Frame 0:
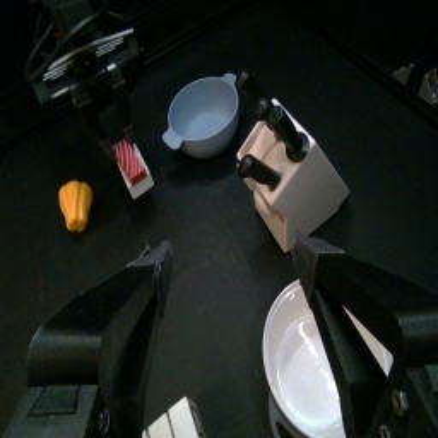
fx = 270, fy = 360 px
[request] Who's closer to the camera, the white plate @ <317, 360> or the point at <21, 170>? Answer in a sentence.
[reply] Of the white plate @ <317, 360> and the point at <21, 170>, the shallower in depth is the white plate @ <317, 360>.
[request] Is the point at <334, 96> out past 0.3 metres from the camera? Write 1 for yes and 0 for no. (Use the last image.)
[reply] 1
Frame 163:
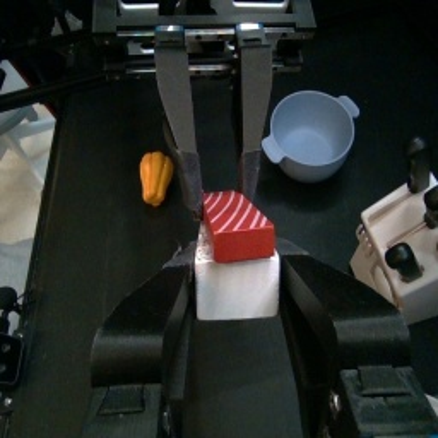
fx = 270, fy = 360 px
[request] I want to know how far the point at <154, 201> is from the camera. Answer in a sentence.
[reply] The camera sees the point at <154, 201> at a depth of 0.413 metres.
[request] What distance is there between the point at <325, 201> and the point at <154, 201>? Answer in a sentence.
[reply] The point at <325, 201> and the point at <154, 201> sit about 0.257 metres from each other.
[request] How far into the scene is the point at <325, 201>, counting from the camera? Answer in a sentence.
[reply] The point at <325, 201> sits 0.396 metres from the camera.
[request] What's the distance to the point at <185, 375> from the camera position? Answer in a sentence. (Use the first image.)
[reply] The point at <185, 375> sits 0.307 metres from the camera.
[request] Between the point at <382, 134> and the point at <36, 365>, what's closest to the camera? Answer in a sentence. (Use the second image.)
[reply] Of the two, the point at <382, 134> and the point at <36, 365>, the one nearest the camera is the point at <36, 365>.
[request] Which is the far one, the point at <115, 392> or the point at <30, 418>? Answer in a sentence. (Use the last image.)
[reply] When the point at <115, 392> and the point at <30, 418> are compared by camera distance, the farther is the point at <30, 418>.
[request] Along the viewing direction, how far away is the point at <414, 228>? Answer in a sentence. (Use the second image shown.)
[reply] The camera depth at the point at <414, 228> is 0.230 metres.
